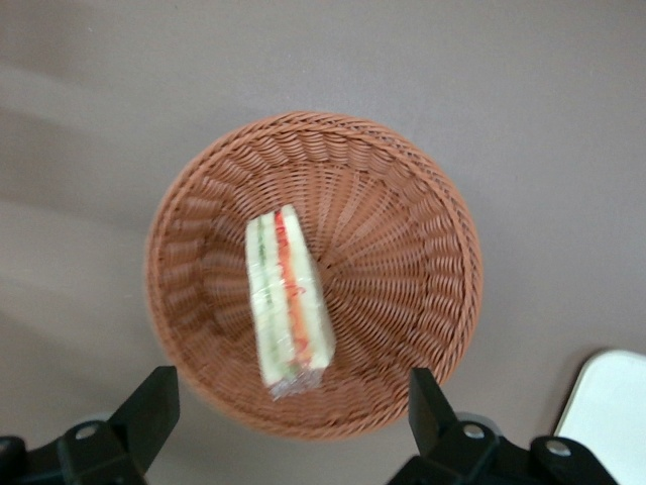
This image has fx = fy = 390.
Prompt: Does the hand have to go higher or lower in its camera image to point at the basket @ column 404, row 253?
Response: Up

Prompt: Along the line the hand is pointing, how far ahead of the fingertips does the sandwich lie? I need it in mm.
Response: 133mm

Prompt: What lateral offset separates the basket from the gripper's fingertips? I need it in mm.
Response: Right 87mm

